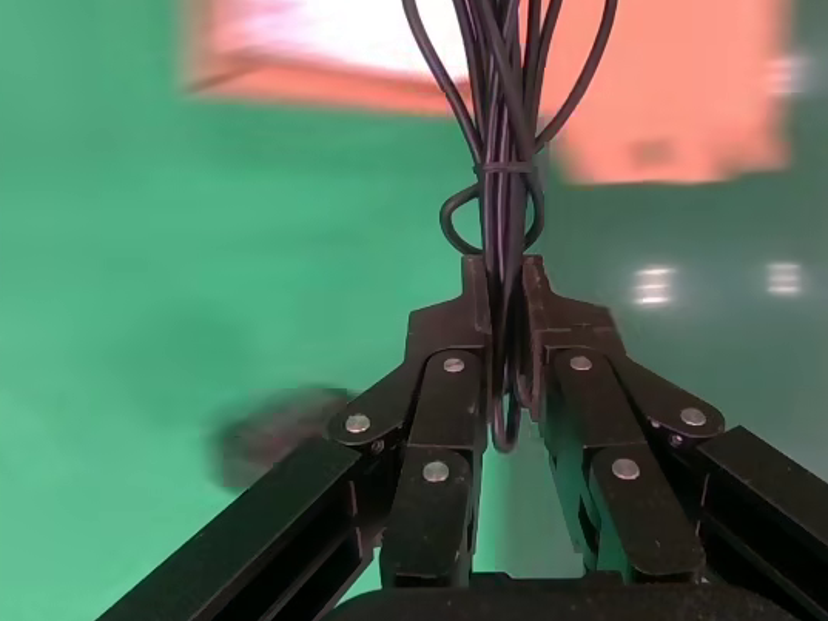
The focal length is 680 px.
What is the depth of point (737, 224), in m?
0.647
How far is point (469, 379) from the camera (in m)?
0.110
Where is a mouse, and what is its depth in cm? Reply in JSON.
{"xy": [275, 427], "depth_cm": 36.2}
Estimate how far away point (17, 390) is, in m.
0.285
